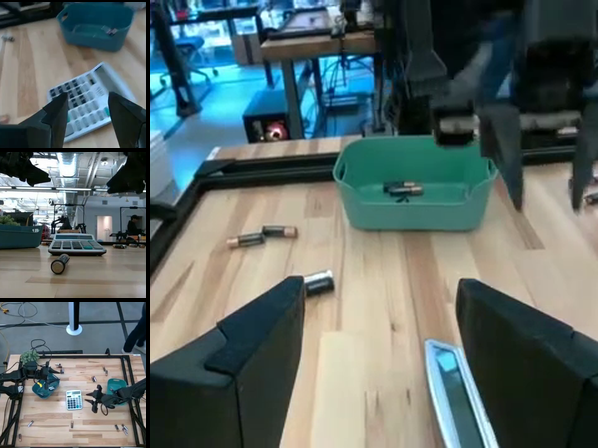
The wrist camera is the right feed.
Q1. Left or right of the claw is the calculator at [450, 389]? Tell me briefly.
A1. The side of the gripper that the calculator at [450, 389] is on is the right.

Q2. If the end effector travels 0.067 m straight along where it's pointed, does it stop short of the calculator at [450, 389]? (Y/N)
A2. Y

